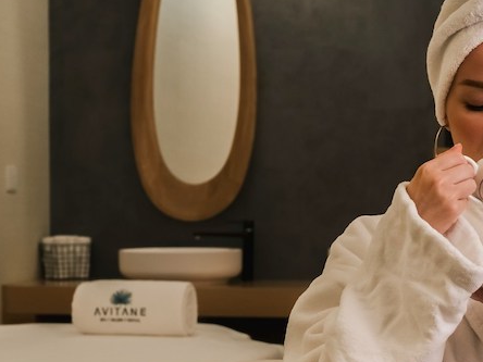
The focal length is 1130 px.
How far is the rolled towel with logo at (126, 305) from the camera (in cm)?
353.7
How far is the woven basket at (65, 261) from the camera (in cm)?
458.6
